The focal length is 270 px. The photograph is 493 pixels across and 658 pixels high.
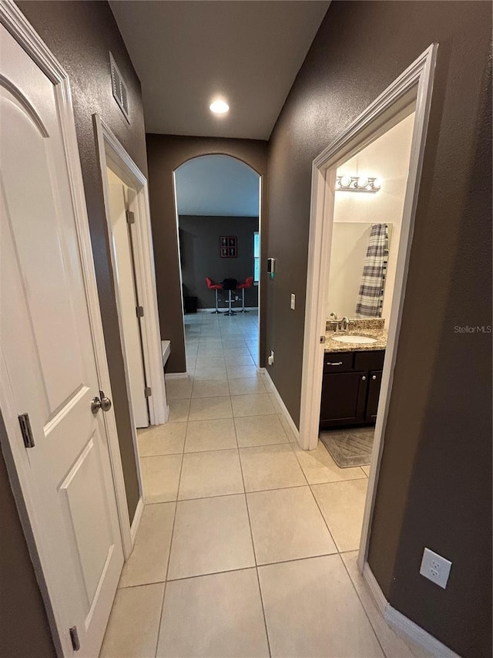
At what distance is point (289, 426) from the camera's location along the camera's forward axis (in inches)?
98.7

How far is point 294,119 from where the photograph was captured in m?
2.10

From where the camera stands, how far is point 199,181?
15.1ft

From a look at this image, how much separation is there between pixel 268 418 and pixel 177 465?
971mm

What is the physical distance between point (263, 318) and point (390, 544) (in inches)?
105

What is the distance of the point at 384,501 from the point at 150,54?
289 centimetres

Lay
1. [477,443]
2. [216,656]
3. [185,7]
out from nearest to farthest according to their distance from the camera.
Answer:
1. [477,443]
2. [216,656]
3. [185,7]

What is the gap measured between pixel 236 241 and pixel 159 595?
777 cm

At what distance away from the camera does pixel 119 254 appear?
2.08 meters

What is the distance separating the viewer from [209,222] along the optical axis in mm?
7762

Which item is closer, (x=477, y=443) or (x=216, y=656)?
(x=477, y=443)

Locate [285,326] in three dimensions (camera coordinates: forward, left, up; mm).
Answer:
(2623, -383, 23)

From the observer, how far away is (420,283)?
0.90 meters

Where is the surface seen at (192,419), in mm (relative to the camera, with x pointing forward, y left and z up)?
(2645, 540, -895)

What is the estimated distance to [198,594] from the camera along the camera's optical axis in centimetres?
125

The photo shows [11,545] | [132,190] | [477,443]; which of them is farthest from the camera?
[132,190]

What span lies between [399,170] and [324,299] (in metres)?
1.61

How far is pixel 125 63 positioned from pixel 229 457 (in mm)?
2793

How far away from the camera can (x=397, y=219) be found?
2574mm

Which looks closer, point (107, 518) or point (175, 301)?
point (107, 518)

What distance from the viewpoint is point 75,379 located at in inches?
37.2

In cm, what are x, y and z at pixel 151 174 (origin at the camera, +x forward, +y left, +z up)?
(293, 105, 169)

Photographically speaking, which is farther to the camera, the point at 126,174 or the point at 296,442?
the point at 296,442
